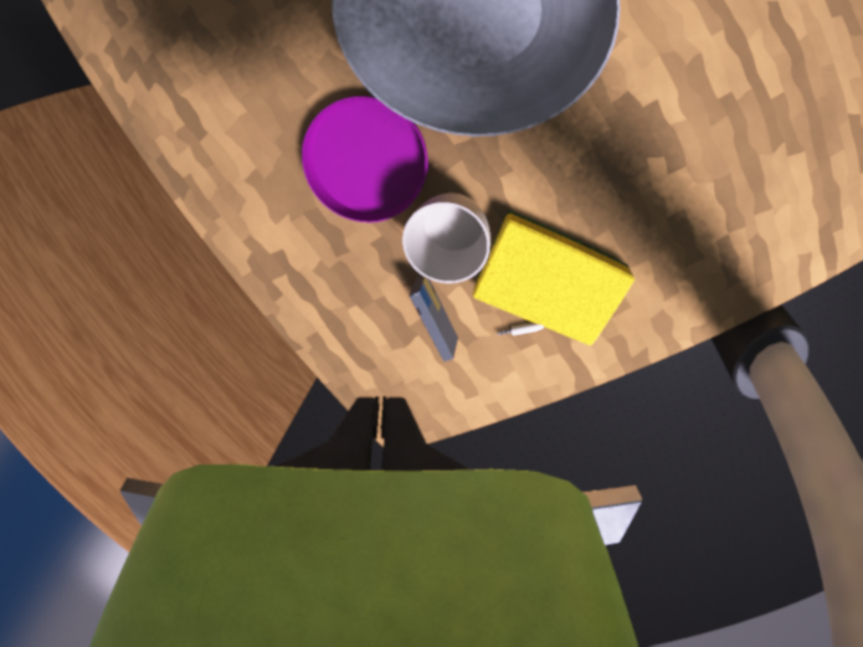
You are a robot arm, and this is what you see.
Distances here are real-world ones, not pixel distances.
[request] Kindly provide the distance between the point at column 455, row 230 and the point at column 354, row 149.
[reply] 4.0 in
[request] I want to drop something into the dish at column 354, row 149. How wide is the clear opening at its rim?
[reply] 3.9 in
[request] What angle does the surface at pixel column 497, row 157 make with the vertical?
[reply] 90°
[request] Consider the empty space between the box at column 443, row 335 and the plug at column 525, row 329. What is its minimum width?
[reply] 1.4 in
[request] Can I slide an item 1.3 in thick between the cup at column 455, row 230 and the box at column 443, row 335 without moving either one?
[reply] no
